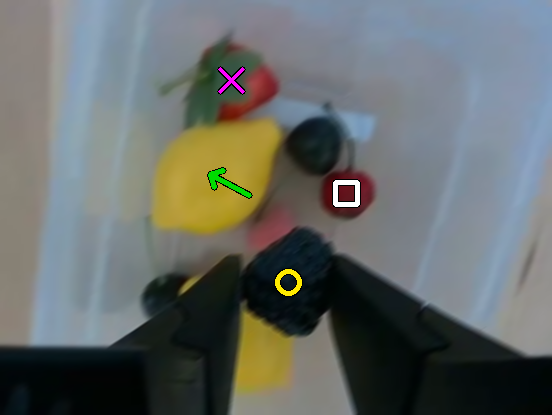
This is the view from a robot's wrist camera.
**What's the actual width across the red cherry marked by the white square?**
Approx. 2.2 cm.

